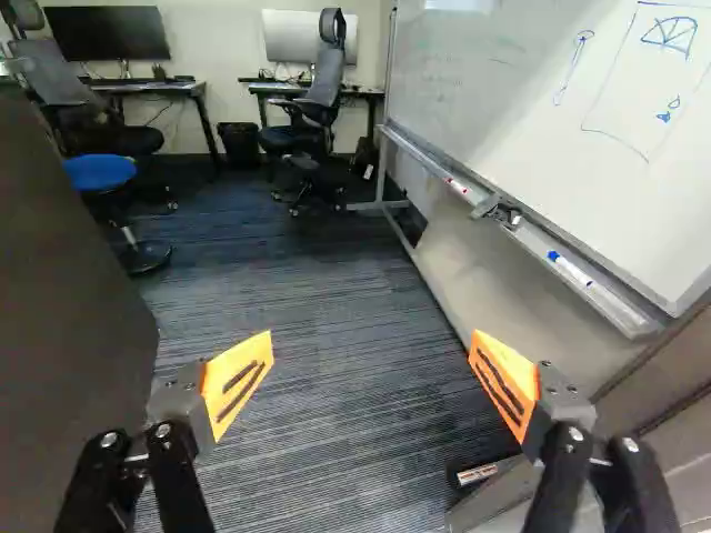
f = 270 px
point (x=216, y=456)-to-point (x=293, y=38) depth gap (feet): 4.9
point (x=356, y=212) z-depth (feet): 7.2
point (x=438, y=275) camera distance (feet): 4.9
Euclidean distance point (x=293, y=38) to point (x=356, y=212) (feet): 5.6
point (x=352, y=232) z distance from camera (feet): 6.4
